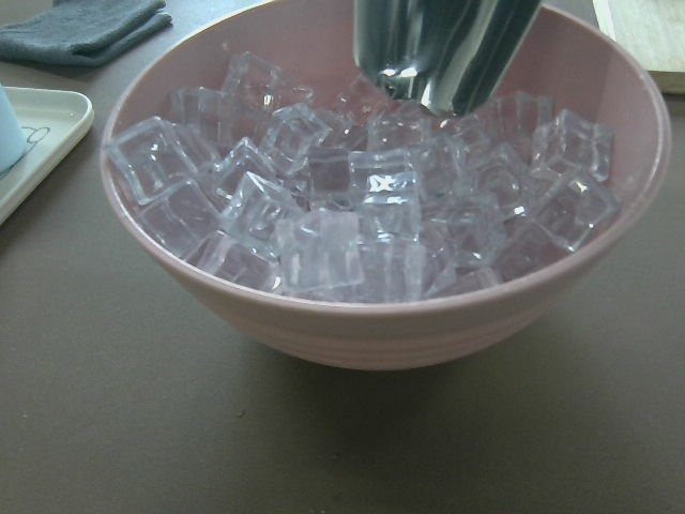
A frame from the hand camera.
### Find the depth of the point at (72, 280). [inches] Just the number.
10.4

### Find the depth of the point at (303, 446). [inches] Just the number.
7.8

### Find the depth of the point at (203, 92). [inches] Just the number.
8.9

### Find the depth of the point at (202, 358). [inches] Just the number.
9.0

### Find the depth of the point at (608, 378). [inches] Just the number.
8.2

